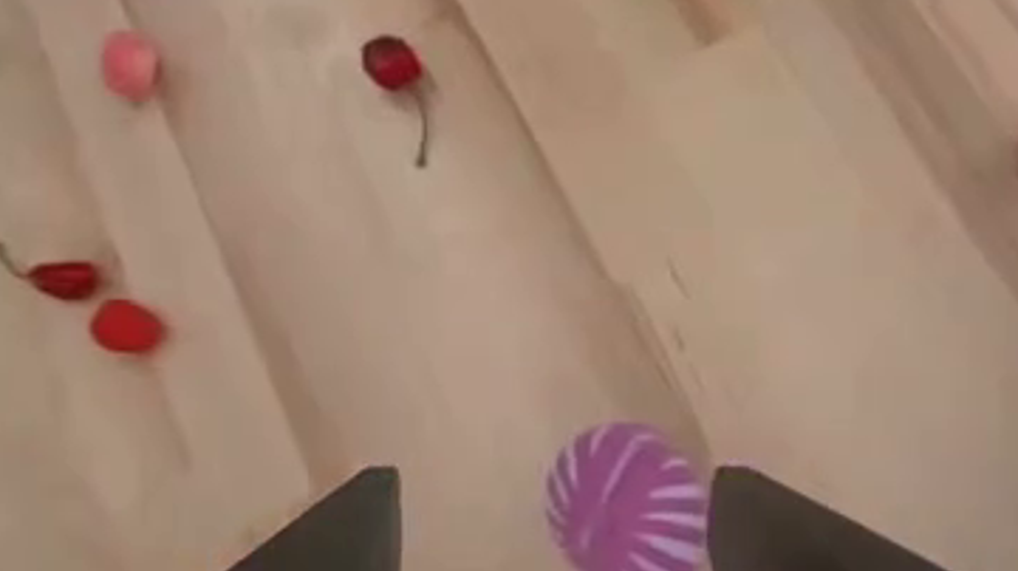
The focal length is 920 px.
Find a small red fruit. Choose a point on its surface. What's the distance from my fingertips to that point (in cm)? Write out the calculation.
Where the fingertips would meet: pixel (571, 498), depth ≈ 10.9 cm
Small red fruit: pixel (128, 329), depth ≈ 38.2 cm
Ahead = object depth - fingertip depth = 38.2 - 10.9 = 27.3 cm
Right of the fingertips ≈ -15.8 cm
Down from the fingertips ≈ -2.4 cm
Straight-line distance = √(ahead² + right² + down²) = √(27.3² + (-15.8)² + (-2.4)²) = 31.6 cm
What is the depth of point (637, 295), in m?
0.335
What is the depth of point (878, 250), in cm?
31.3
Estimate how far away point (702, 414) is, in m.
0.320
